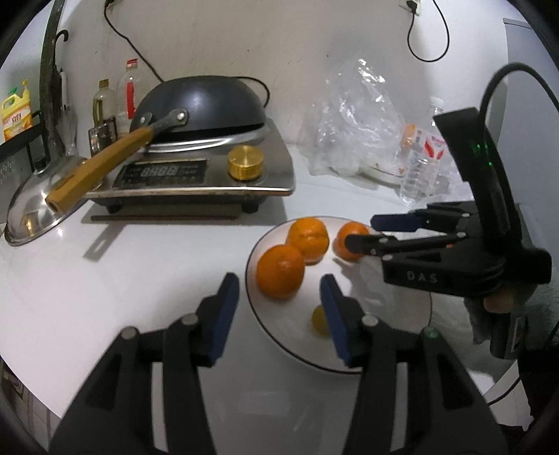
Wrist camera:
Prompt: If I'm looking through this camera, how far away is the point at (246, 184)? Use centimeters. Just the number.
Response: 22.6

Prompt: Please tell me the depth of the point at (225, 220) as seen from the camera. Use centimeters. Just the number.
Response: 28.1

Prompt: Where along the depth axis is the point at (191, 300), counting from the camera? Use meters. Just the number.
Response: 0.177

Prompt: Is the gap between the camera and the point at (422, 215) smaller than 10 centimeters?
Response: No.

